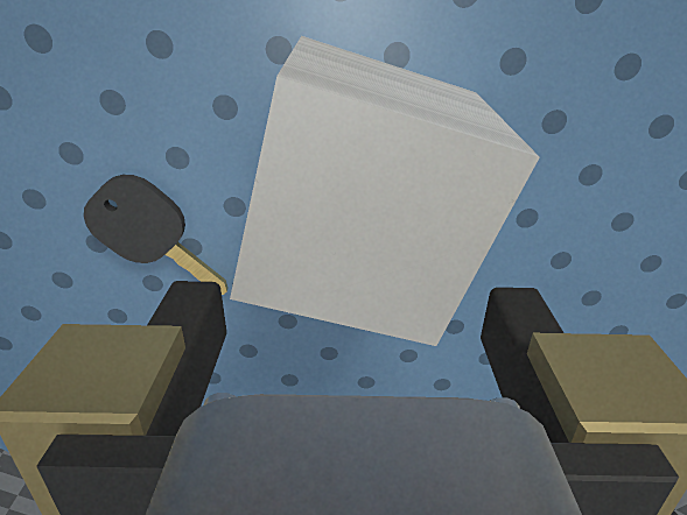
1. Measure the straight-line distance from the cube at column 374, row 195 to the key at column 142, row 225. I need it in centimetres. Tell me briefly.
Roughly 9.0 centimeters in a straight line.
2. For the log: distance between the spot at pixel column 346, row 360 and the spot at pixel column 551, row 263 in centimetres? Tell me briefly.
I'd say 8.4 centimeters.
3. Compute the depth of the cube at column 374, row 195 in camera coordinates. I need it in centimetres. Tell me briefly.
Somewhere near 9.0 centimeters.
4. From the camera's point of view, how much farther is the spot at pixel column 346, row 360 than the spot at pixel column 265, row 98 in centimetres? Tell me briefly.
Roughly 5.5 centimeters.
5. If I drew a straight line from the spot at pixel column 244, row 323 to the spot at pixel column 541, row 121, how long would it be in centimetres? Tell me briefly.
Looks like 12.1 centimeters.
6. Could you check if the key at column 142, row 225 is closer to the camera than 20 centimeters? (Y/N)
Y
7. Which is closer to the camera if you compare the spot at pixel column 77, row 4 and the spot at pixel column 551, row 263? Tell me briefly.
It looks like the spot at pixel column 77, row 4 is nearer.
